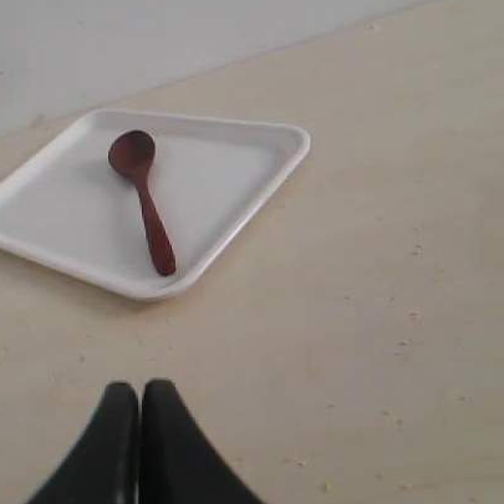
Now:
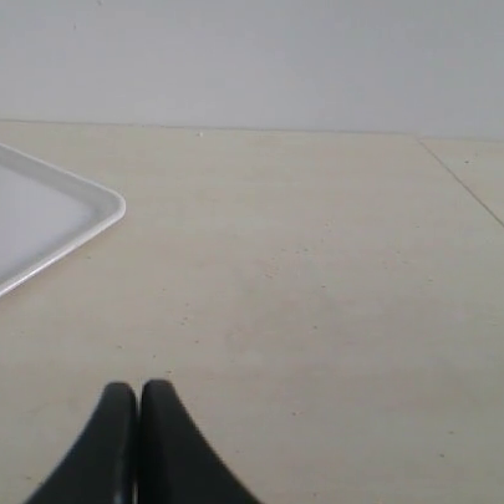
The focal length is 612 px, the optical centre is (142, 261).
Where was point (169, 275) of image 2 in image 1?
[383, 201]
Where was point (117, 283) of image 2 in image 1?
[323, 226]
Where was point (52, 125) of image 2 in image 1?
[207, 75]
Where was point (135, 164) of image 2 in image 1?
[307, 87]
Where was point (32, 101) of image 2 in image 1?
[180, 58]
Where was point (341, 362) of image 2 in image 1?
out of view
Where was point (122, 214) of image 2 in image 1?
[308, 148]
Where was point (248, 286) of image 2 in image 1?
[487, 188]
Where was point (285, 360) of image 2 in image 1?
out of view
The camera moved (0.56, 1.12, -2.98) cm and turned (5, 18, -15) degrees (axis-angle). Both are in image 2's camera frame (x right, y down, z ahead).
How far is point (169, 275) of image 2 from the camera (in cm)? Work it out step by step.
Match in image 1: (383, 201)
Lens distortion: small
Without the rotation = (383, 201) rotated by (-5, -18, 15) degrees = (181, 292)
Disparity in y = 292 - 275 = 17 px
Pixels from centre = 292 - 261 = 31 px
Depth = (focal length × move down - pixels from centre × move ahead) / disparity = (612 × 1.12 - 31 × (-2.98)) / 17 = (685.44 - (-92.38)) / 17 = 777.82 / 17 = 45.8 cm
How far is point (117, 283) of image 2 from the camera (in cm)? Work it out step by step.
Match in image 1: (323, 226)
Lens distortion: small
Without the rotation = (323, 226) rotated by (-5, -18, 15) degrees = (124, 301)
Disparity in y = 301 - 283 = 18 px
Pixels from centre = 301 - 261 = 40 px
Depth = (focal length × move down - pixels from centre × move ahead) / disparity = (612 × 1.12 - 40 × (-2.98)) / 18 = (685.44 - (-119.2)) / 18 = 804.64 / 18 = 44.7 cm
